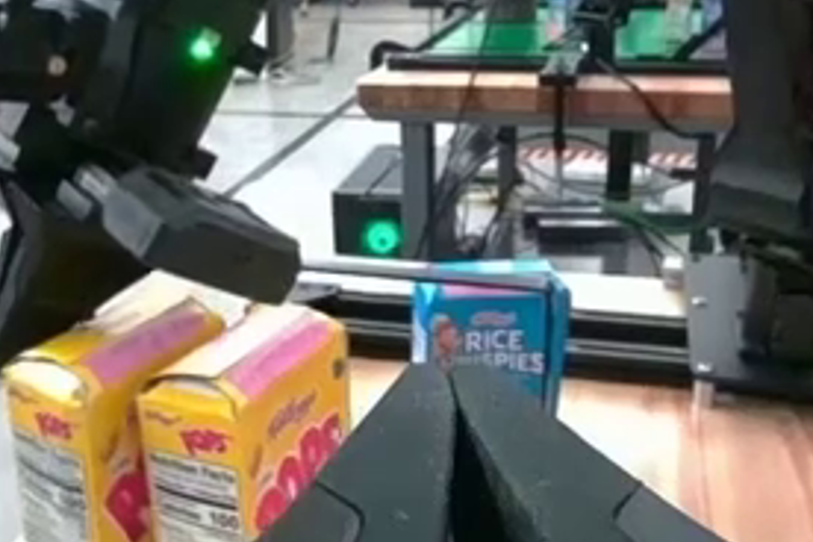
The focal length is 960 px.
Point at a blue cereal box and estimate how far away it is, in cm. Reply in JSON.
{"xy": [484, 325], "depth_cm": 49.5}
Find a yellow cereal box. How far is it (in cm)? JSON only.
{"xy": [248, 407], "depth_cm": 31.0}
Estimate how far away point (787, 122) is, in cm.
54.0
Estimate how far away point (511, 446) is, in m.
0.083
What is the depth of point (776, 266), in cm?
59.8
